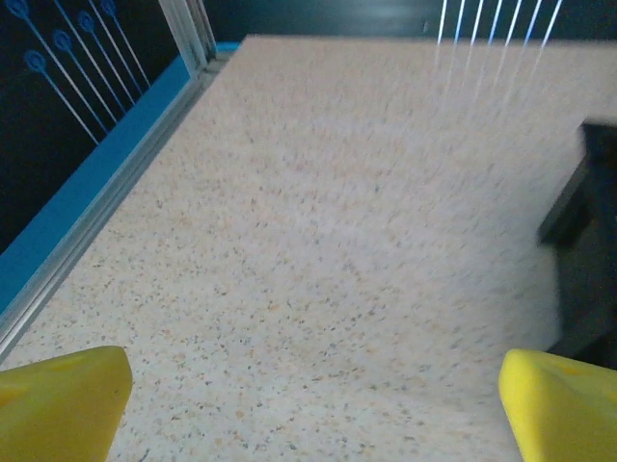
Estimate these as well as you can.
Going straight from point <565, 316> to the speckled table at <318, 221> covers 0.17 m.
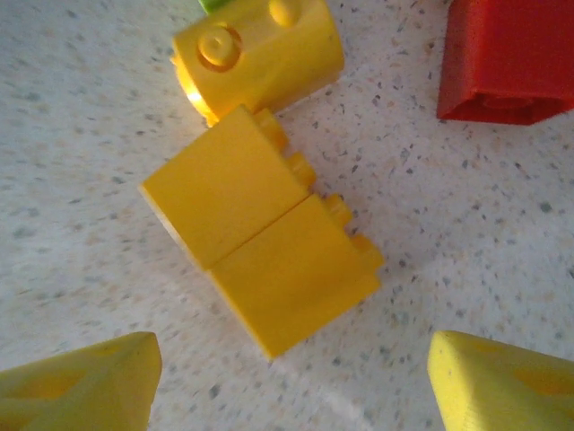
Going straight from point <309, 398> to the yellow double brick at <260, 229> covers 0.07 m.
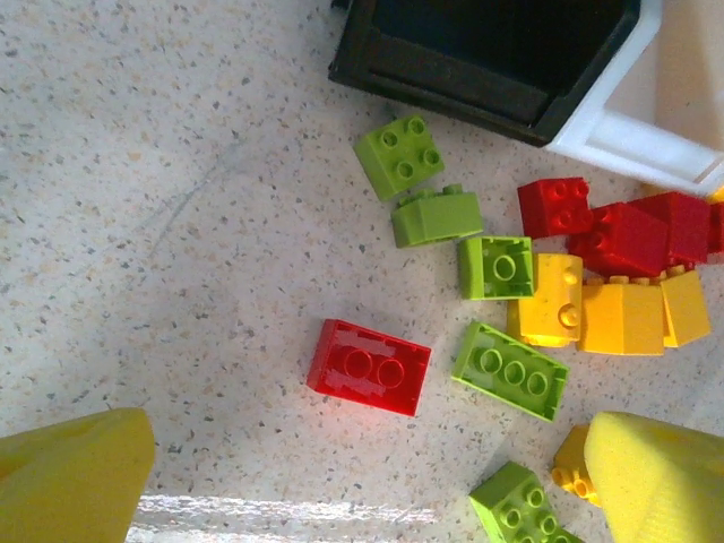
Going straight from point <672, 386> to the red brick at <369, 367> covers 0.22 m.
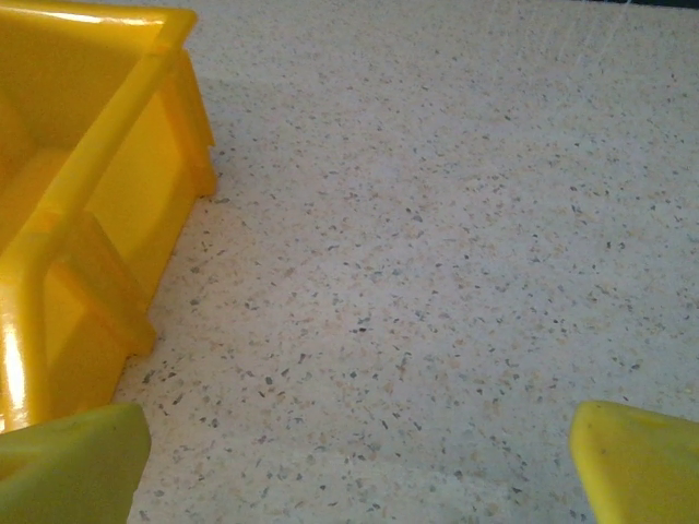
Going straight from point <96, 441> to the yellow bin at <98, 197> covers 0.09 m.
